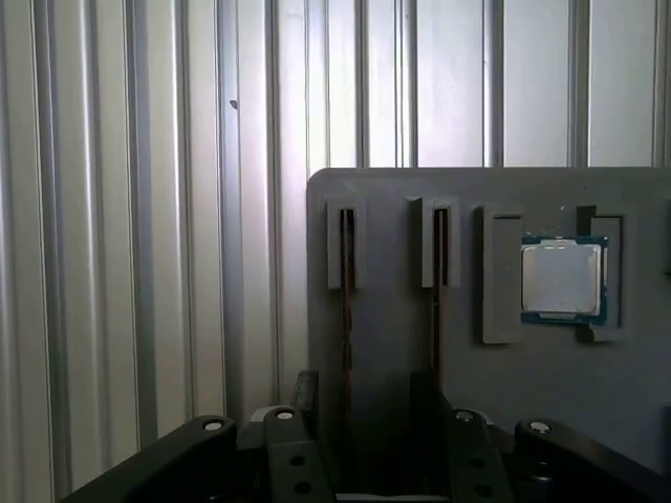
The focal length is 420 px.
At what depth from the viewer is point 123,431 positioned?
189mm

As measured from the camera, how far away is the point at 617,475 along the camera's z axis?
0.273ft

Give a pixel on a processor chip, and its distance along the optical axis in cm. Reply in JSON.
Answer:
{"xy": [563, 277], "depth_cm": 17.3}

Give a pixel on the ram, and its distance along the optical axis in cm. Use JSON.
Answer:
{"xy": [346, 315], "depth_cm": 17.7}

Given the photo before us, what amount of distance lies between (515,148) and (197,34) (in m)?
0.151

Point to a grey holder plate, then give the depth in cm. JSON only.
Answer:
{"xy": [398, 209], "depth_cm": 17.9}

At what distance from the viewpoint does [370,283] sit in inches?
7.10

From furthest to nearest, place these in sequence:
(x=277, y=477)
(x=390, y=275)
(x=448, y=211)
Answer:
(x=390, y=275), (x=448, y=211), (x=277, y=477)

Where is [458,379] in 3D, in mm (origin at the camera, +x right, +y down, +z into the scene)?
(54, 55, 183)

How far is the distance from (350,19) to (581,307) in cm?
16.0

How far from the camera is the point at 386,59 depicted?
184 millimetres

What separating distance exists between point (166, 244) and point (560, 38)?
0.200 metres

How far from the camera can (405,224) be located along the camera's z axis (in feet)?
0.586

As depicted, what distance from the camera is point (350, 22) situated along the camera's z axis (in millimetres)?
183

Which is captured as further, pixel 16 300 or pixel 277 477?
pixel 16 300

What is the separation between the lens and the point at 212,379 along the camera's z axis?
188 millimetres

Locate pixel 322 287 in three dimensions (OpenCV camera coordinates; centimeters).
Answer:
(-0.6, 1.4, 18.1)

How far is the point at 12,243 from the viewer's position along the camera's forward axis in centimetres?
18.4

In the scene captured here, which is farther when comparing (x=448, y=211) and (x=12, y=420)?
(x=12, y=420)

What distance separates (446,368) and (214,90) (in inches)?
6.32
